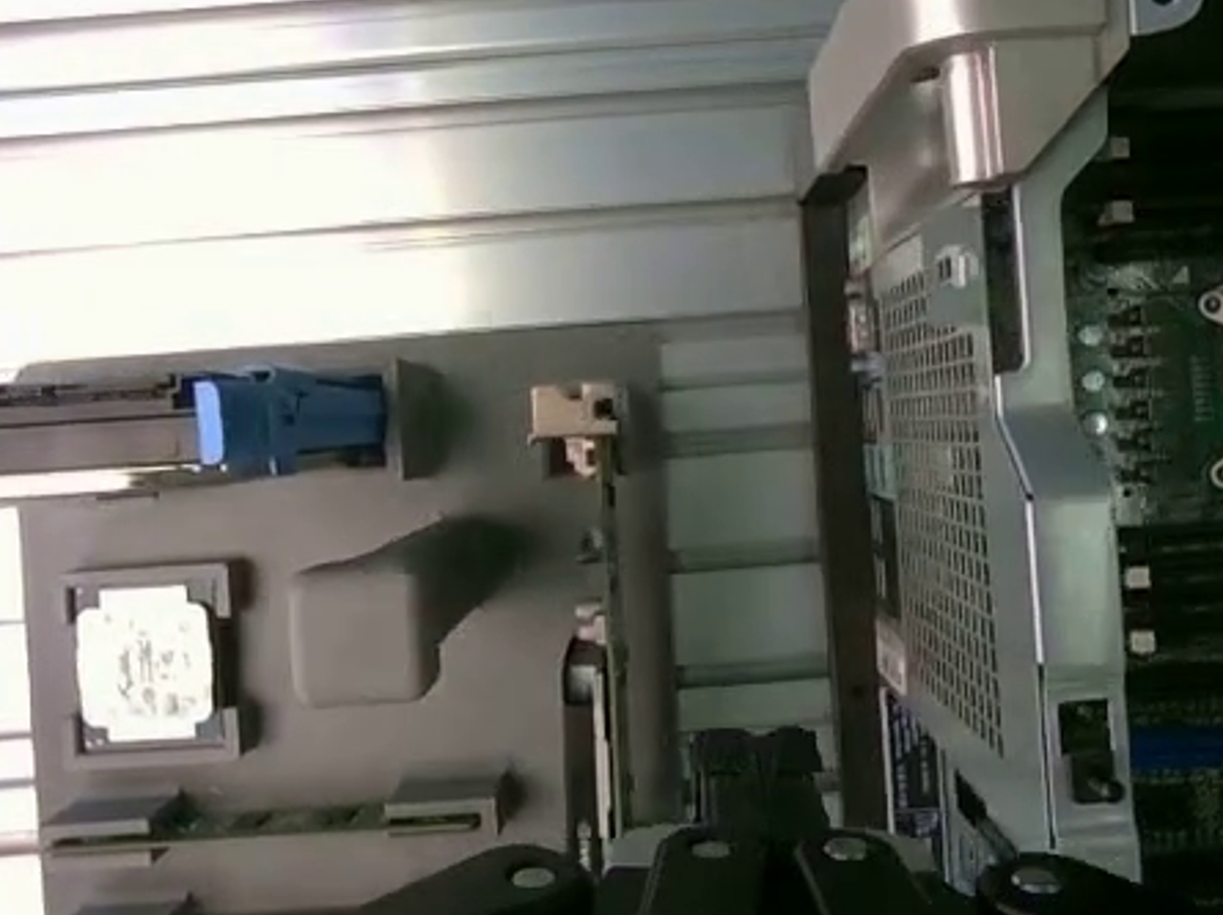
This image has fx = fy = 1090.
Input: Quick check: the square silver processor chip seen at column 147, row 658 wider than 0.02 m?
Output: yes
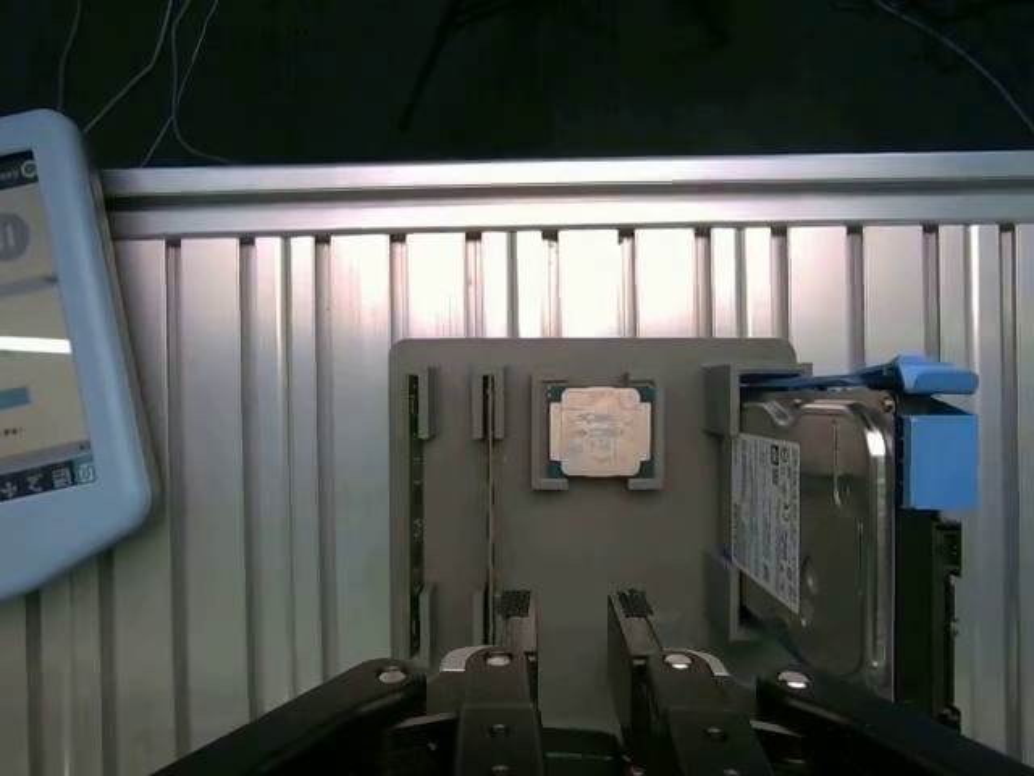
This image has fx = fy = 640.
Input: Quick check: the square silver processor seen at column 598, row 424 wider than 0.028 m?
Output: yes
